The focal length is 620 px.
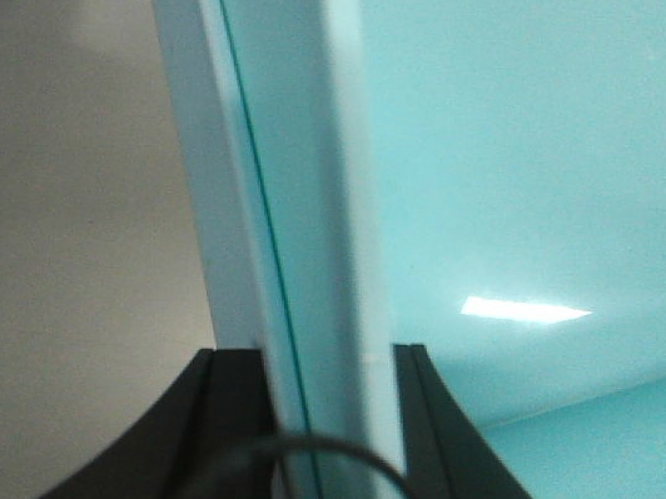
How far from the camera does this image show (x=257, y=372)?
0.309ft

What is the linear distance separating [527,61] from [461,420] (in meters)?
0.149

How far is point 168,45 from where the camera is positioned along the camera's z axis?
6.21 inches

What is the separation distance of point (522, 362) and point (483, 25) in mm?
110

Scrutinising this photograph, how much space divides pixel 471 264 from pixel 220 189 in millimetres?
107

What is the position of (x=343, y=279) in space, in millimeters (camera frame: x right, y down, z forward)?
(1, 4, 76)

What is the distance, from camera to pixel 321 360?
8.5 centimetres

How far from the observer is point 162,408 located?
85 millimetres

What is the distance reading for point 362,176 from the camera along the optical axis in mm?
73

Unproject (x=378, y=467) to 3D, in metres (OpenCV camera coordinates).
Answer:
(0.005, 0.026, 0.077)

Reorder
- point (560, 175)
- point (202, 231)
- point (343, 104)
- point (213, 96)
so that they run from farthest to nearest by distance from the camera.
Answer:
1. point (560, 175)
2. point (202, 231)
3. point (213, 96)
4. point (343, 104)

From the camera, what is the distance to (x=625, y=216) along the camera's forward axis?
216 mm

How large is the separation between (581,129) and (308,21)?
161mm

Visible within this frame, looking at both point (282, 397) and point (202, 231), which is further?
point (202, 231)

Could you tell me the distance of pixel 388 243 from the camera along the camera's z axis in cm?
18.4

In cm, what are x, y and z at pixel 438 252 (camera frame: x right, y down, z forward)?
(3.3, 0.1, 19.5)

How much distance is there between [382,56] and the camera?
180 millimetres

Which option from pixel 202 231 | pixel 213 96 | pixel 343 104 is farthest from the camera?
pixel 202 231

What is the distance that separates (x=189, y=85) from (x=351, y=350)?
0.267 feet

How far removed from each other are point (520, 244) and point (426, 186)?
41 millimetres

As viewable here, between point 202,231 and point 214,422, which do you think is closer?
point 214,422

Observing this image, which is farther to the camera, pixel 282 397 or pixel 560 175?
pixel 560 175

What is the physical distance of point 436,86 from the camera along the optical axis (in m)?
0.188
